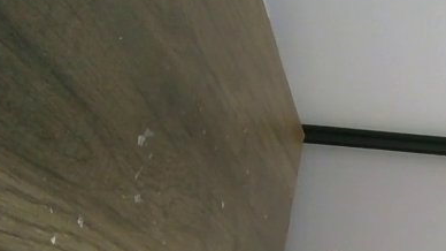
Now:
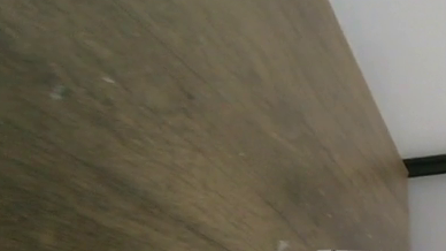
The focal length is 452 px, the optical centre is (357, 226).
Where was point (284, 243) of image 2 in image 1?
[150, 132]
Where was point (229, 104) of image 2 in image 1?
out of view
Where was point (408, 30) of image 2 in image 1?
out of view
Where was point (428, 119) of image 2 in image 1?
[329, 88]
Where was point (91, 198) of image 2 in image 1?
out of view
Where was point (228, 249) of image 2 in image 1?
[90, 109]
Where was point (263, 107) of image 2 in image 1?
[152, 9]
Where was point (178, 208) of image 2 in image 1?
[47, 53]
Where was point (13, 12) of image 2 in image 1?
out of view
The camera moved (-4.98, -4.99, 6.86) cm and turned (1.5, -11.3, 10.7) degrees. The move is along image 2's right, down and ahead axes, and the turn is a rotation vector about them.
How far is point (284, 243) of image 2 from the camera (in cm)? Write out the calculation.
In image 1: (150, 132)
Lens distortion: small
With the camera's turn undone = (150, 132) rotated by (-1.5, 11.3, -10.7) degrees = (239, 179)
Shift in y = 179 - 243 = -64 px
Pixels from centre = 179 - 226 = -47 px
Depth = (focal length × move down - pixels from centre × move ahead) / shift = (452 × (-4.99) - (-47) × 6.86) / (-64) = (-2255.48 - (-322.42)) / (-64) = -1933.06 / (-64) = 30.2 cm
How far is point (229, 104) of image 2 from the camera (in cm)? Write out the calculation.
In image 1: out of view, so can't triangulate
Depth ≈ 25.1 cm
